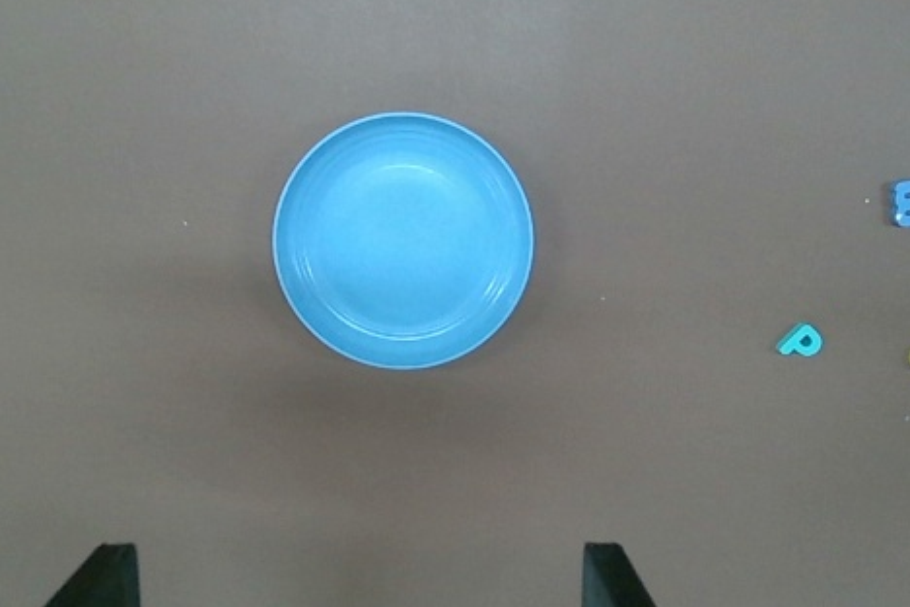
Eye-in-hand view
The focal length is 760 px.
What forward advance puts the fingertips level with the blue plate at (401, 216)?
(1) 0.679 meters
(2) 1.079 meters
(3) 0.427 meters
=> 3
Do the fingers need to come up or go down in the wrist cam's view to aim at the blue plate at (401, 216)?
(1) down
(2) up
=> 2
